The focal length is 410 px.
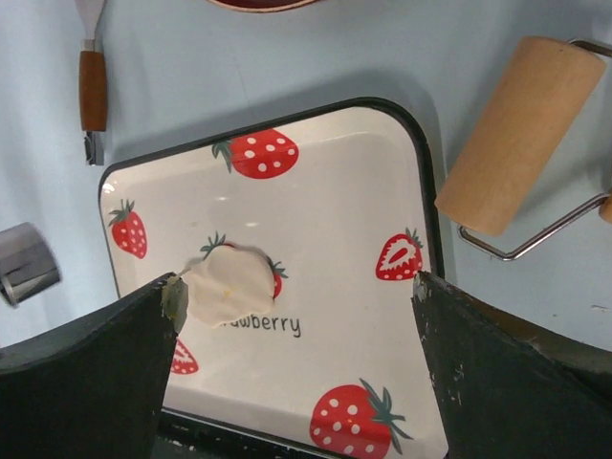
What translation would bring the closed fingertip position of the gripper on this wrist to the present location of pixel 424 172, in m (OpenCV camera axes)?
(0.074, -0.052, 0.099)

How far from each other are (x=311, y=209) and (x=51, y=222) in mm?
409

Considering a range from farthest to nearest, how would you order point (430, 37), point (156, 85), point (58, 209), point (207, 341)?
point (58, 209) → point (207, 341) → point (156, 85) → point (430, 37)

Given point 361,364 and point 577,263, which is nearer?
point 577,263

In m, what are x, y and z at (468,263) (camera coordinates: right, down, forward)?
(0.101, 0.021, 0.257)

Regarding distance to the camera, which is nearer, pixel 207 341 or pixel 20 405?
pixel 20 405

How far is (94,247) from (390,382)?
0.379 m

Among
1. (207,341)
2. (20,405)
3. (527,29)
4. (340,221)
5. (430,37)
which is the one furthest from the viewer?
(207,341)

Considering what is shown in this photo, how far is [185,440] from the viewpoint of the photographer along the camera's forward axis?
0.470 m

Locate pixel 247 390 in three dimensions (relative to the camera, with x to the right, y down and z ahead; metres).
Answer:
(-0.056, 0.152, 0.386)

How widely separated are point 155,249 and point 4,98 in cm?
34.7

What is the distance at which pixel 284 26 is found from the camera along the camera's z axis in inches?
11.67

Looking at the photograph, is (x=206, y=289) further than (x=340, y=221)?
Yes

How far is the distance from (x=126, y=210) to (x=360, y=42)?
11.82 inches

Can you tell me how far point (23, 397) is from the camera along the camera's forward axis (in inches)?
2.44

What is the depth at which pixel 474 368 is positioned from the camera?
97 mm

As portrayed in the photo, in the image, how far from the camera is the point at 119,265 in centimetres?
44.6

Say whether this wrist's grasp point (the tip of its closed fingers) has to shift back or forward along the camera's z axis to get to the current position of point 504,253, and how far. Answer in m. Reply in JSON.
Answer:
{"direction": "forward", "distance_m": 0.080}

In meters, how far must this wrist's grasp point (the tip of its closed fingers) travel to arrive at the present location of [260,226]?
0.194

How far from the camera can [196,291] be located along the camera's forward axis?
389mm

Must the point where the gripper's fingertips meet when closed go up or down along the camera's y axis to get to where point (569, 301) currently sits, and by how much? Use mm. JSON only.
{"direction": "down", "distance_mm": 23}

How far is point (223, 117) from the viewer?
0.343 metres

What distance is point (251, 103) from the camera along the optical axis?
32.4cm

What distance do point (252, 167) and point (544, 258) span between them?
21.4cm

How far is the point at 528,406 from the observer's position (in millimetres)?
75

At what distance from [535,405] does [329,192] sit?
9.23 inches

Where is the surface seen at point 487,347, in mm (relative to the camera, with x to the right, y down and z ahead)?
(40, 26, 91)
